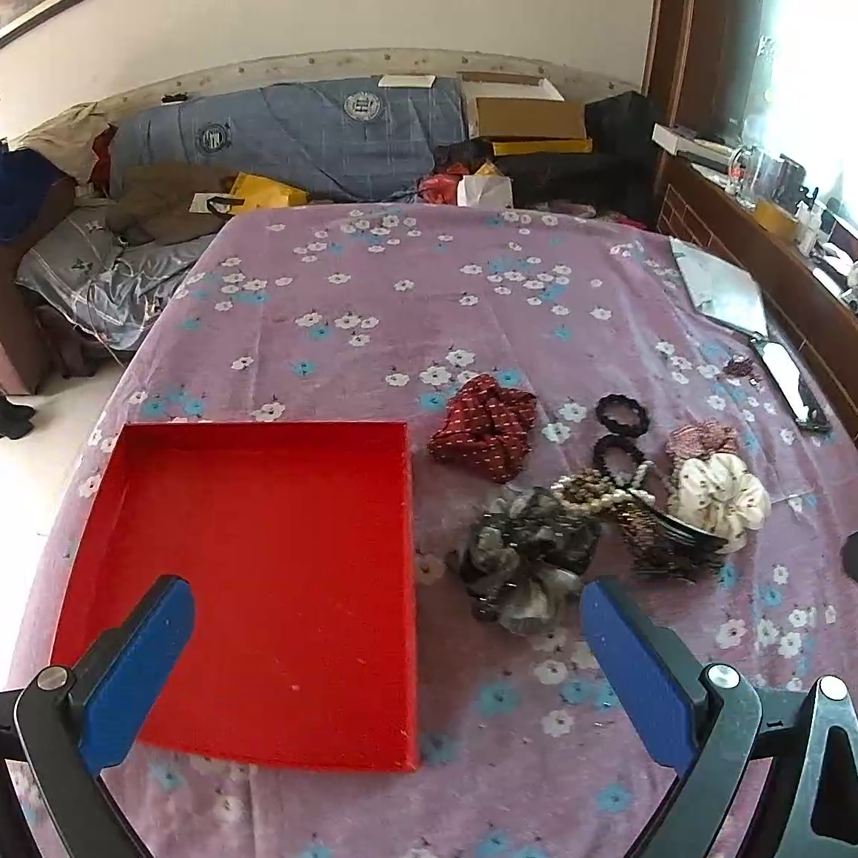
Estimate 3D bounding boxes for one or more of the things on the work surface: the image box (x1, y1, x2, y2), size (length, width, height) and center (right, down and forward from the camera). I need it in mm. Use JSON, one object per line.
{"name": "red polka dot scrunchie", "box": [428, 375, 536, 483], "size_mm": [78, 70, 35], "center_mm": [46, -1, 359]}

